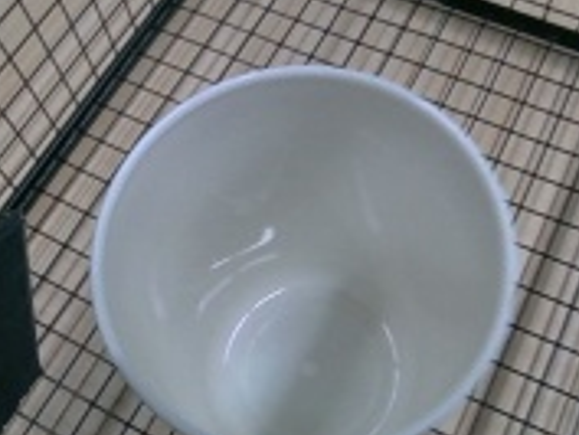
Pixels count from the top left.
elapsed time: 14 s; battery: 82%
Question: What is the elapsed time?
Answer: 14 s

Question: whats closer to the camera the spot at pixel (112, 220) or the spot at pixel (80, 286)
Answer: spot at pixel (112, 220)

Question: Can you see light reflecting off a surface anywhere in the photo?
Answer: Yes, there are bright reflections in the photo.

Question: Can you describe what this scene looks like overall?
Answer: A plain white, round, open-topped container is seen from above, with light reflecting off its smooth inner wall. It is surrounded by a dark wire grid, with a pale, streaky surface visible through the gaps. A dark shape shows at the left edge.

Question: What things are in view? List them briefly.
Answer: A white cup, a dark wire grid, a dark object at the left edge

